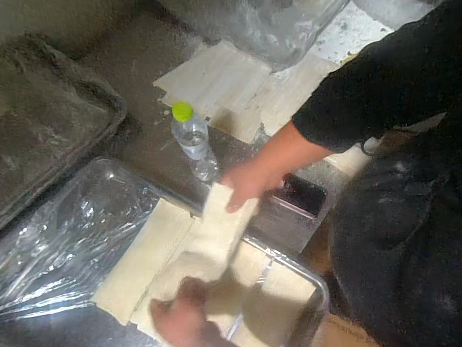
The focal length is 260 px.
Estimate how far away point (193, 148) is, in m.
0.508
